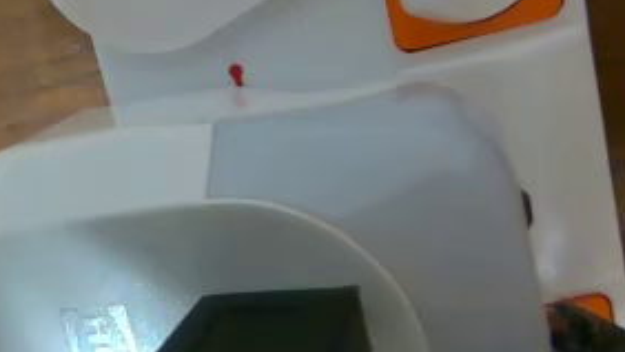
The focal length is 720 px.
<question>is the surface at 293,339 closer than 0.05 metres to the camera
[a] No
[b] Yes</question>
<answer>a</answer>
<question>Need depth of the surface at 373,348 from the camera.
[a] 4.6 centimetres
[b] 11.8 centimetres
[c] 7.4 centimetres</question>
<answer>c</answer>
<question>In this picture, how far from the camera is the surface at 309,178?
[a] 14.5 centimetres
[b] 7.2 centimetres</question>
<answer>b</answer>
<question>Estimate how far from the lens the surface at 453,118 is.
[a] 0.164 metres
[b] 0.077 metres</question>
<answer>b</answer>
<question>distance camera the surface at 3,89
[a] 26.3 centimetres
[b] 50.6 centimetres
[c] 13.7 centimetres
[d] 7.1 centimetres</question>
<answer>c</answer>
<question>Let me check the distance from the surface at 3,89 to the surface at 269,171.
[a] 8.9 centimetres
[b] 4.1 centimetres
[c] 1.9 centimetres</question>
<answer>a</answer>
